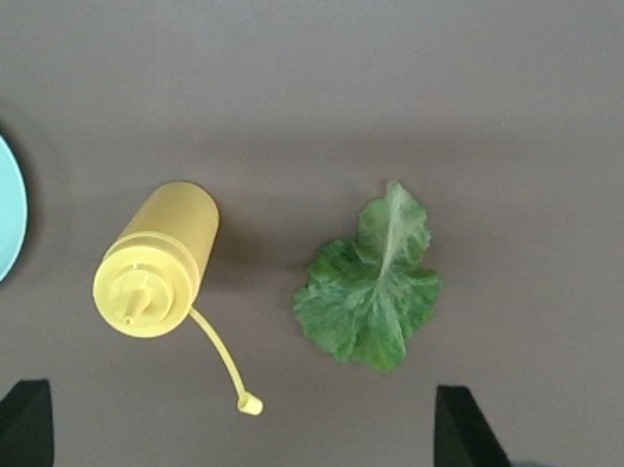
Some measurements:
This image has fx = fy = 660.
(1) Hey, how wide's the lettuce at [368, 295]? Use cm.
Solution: 11.1 centimetres
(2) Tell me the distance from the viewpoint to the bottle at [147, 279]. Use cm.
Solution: 39.1 centimetres
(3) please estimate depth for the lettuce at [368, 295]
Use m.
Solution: 0.560 metres
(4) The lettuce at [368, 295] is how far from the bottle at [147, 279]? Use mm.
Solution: 231 millimetres
